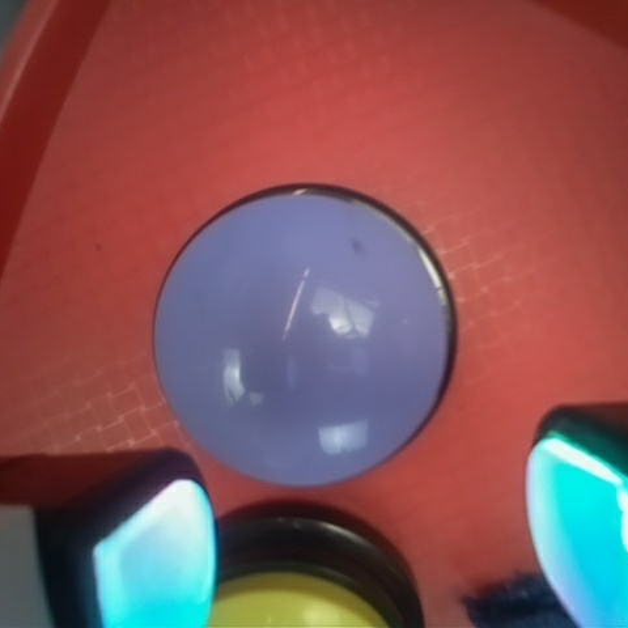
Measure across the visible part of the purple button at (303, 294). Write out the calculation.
Physical size ≈ 7.0 cm
Edges: (303, 189), (303, 486)
Size in pixels = 486 - 189 = 297 px
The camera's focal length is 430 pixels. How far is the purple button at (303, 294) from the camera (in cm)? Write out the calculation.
Depth = focal length × physical size / size in pixels = 430 × 7.0 / 297 = 10.1 cm
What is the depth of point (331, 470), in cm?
10.3
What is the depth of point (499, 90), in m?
0.134
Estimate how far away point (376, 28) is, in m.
0.130
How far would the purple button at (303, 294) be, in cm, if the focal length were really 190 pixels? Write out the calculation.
Depth = focal length × physical size / size in pixels = 190 × 7.0 / 297 = 4.5 cm
